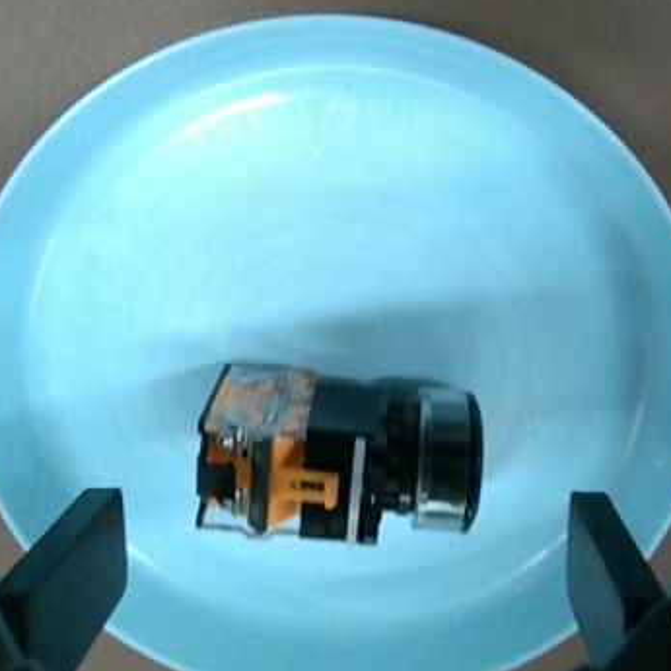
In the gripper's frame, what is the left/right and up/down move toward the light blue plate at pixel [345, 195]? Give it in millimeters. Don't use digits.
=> left: one millimetre; up: seventy-three millimetres
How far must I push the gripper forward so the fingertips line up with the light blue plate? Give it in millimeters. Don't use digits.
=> twenty-seven millimetres
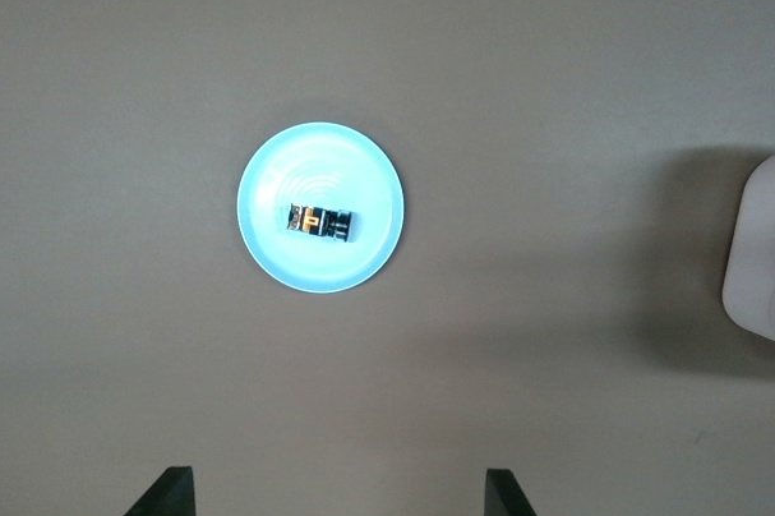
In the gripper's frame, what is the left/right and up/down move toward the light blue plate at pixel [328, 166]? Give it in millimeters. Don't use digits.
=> left: thirty-seven millimetres; up: one hundred eighty-six millimetres
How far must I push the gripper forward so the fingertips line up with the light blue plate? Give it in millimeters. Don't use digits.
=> four hundred one millimetres
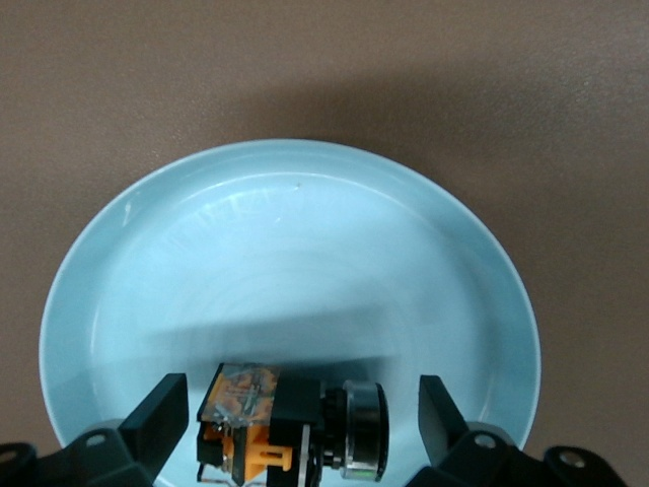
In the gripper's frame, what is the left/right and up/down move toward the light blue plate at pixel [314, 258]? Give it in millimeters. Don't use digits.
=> right: six millimetres; up: sixty millimetres
